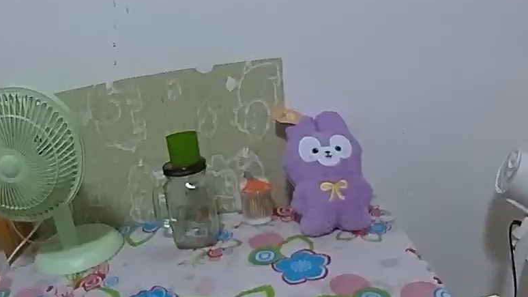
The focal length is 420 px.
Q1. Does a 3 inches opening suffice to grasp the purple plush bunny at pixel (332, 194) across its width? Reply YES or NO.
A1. NO

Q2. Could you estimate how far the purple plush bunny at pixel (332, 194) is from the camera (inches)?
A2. about 26.3 inches

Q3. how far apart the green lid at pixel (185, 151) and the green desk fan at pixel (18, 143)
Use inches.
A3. about 10.2 inches

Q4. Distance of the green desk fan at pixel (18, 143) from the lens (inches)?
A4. about 20.9 inches

